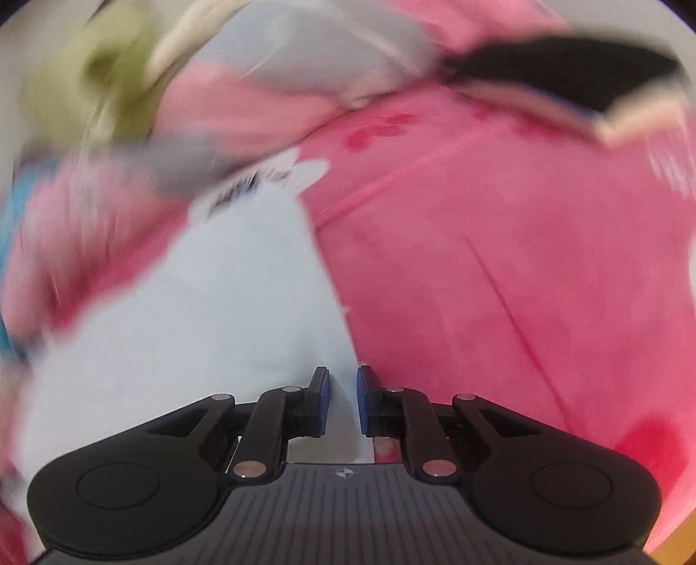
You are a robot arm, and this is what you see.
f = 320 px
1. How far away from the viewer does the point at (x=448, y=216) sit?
218 millimetres
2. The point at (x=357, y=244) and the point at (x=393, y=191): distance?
69 millimetres
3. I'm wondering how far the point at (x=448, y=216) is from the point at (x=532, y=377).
133 millimetres
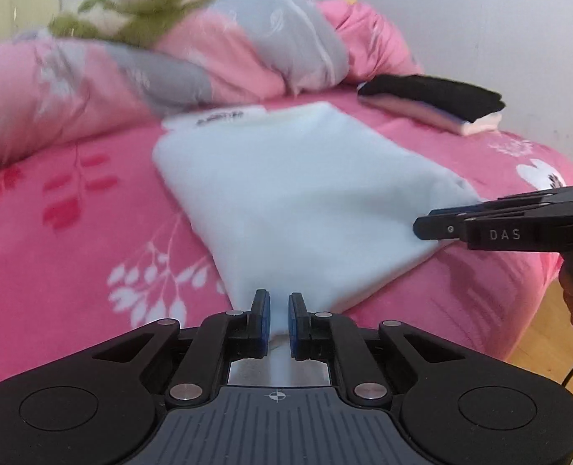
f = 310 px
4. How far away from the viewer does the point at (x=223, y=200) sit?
225 millimetres
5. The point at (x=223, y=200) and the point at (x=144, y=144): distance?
280 millimetres
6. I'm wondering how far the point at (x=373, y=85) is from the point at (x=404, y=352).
685 millimetres
